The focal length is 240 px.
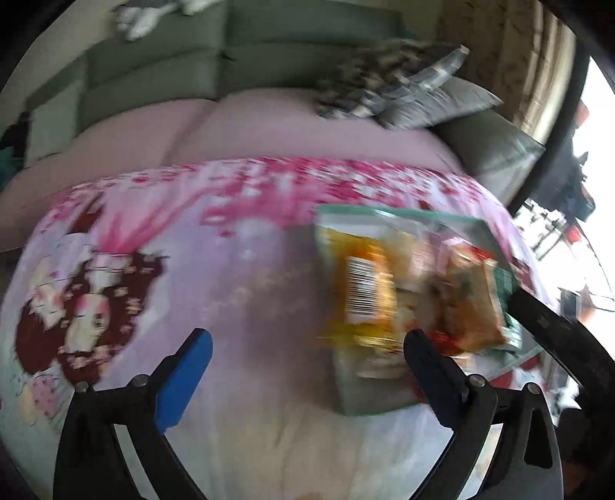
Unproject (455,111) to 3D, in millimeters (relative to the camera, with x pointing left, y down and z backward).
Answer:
(-415, -428, -456)

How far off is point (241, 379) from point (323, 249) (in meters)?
0.163

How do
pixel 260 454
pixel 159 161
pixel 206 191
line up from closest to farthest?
pixel 260 454 → pixel 206 191 → pixel 159 161

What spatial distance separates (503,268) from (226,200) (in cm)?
43.5

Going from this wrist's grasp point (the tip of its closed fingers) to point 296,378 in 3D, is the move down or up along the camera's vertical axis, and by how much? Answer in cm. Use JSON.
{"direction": "down", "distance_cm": 6.7}

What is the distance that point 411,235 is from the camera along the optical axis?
0.218 meters

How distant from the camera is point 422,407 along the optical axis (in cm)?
18.2

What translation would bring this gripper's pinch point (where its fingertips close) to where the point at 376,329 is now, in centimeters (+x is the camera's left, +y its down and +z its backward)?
(-5.6, 1.7, -4.9)

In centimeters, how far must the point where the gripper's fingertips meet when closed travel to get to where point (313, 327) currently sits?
9.9

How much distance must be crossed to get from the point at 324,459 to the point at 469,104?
2.659 ft

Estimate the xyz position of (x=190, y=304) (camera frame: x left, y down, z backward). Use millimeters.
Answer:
(122, 42, -225)

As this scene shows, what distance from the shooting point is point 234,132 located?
443mm

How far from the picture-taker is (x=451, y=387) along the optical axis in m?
0.063

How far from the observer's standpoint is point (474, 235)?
0.324m

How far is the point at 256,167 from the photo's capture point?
0.372 meters

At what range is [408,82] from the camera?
0.389 m

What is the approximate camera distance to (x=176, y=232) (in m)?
0.276

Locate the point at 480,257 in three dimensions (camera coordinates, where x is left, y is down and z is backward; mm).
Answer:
(-236, -10, -258)

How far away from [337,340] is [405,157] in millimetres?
444

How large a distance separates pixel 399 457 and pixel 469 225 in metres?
0.351

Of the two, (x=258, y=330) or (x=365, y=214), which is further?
(x=365, y=214)

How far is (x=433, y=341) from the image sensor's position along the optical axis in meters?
0.182

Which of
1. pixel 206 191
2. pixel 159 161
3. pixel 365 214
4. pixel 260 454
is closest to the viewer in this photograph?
pixel 260 454

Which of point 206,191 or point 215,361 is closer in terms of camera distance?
point 215,361

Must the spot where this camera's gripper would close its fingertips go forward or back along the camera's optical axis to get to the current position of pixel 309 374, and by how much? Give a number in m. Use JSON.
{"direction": "forward", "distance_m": 0.069}

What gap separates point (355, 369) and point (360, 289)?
77 millimetres

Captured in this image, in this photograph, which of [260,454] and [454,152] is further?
[454,152]
